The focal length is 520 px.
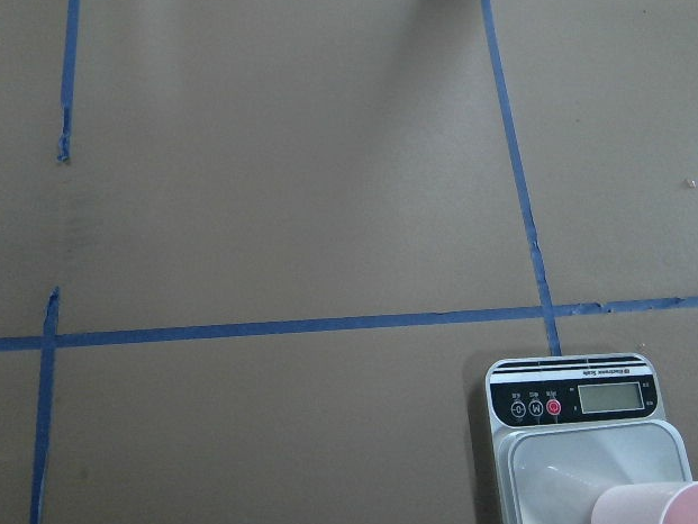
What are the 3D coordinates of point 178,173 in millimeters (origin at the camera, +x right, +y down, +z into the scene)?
(-144, -74, 440)

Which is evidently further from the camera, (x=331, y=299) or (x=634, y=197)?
(x=634, y=197)

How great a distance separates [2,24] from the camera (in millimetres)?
457

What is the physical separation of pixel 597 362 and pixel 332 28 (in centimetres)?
38.5

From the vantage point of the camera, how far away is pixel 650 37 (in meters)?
0.562

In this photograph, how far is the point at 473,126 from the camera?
19.56 inches

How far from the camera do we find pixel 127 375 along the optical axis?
389 mm

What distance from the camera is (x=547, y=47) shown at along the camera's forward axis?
53.7cm

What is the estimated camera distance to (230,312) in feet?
1.357

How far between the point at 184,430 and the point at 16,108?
30.2cm

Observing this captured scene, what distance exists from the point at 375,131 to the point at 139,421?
312mm

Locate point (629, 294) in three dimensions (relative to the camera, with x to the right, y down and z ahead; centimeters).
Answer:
(25.2, 2.9, 47.0)

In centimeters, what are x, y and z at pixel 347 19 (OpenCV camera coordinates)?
(-0.1, -23.6, 51.1)

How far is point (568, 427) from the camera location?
0.400 metres

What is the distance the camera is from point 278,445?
390 mm

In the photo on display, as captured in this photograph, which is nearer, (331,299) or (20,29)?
(331,299)

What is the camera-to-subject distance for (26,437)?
0.367 meters

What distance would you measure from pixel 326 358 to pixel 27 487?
0.227 metres

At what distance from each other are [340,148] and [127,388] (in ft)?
0.864

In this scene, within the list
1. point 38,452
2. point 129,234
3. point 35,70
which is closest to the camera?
point 38,452

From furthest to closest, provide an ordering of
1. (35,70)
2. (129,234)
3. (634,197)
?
(634,197), (35,70), (129,234)

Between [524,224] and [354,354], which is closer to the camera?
[354,354]

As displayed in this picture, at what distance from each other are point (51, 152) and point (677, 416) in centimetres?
56.9
